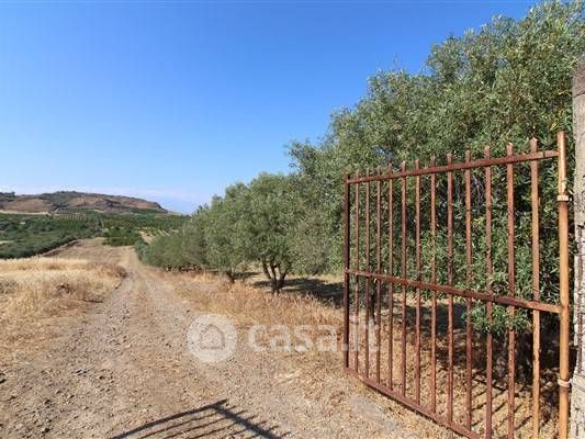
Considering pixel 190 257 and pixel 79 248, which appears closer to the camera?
pixel 190 257

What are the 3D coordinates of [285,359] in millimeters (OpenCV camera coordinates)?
(-119, 2404, 6249)

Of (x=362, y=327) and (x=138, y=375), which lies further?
(x=362, y=327)

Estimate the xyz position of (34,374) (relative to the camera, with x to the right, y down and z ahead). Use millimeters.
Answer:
(-4129, 2485, 5712)

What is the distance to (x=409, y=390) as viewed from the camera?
4997 millimetres

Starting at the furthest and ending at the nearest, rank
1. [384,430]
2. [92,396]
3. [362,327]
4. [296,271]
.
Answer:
[296,271] → [362,327] → [92,396] → [384,430]

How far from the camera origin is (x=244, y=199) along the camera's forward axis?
716 inches

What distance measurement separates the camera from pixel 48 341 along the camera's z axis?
25.2ft

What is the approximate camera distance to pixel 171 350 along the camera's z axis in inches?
277

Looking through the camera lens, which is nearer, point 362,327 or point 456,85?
point 456,85

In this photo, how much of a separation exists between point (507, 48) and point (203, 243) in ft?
78.7

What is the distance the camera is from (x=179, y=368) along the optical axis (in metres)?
6.03

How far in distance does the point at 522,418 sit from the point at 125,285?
2182 centimetres

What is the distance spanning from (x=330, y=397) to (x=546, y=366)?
4012mm

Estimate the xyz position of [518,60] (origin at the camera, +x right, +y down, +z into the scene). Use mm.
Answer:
(2692, -1891, 4413)

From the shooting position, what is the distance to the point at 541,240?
3.89m

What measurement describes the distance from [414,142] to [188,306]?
932 centimetres

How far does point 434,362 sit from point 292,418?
1743mm

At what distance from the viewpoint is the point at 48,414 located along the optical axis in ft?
14.4

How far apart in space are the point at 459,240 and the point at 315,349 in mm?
3515

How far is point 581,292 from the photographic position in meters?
2.50

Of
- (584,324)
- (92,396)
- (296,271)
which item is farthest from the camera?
(296,271)

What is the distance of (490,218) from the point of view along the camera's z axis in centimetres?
333
